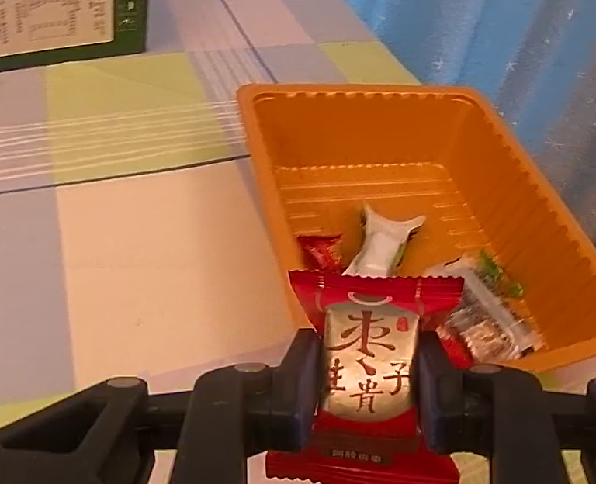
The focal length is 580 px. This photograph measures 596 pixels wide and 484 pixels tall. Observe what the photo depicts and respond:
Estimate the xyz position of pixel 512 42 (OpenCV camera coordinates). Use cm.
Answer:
(38.4, -36.2, 95.7)

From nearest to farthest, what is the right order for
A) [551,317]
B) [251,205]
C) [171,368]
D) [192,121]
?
[171,368], [551,317], [251,205], [192,121]

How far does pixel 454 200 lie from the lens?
1.539 ft

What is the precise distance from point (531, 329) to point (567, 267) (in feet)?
0.168

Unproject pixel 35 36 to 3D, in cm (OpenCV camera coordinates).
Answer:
(-25.6, -18.9, 49.0)

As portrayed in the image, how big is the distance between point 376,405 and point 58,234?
0.315 meters

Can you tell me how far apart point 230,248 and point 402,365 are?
276mm

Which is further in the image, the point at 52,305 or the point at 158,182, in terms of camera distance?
the point at 158,182

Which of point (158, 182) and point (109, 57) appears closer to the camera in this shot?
point (158, 182)

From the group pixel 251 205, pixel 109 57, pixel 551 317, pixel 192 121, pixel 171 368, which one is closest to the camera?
pixel 171 368

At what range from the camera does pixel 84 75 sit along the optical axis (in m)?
0.512

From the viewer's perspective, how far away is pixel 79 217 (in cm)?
39.8

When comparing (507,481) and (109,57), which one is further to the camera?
(109,57)

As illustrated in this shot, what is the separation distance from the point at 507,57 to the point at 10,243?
91.5 cm

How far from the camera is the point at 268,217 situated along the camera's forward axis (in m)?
0.340

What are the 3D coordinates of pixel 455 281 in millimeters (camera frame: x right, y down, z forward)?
(43, 11, 156)

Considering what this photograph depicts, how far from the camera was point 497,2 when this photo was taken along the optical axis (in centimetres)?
87.0

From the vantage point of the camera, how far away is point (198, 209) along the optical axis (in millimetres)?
423

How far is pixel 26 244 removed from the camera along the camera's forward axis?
0.373 meters

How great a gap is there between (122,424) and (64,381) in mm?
258

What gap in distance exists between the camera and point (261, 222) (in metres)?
0.424

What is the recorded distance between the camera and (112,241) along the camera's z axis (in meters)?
0.389

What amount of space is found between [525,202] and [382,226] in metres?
0.111
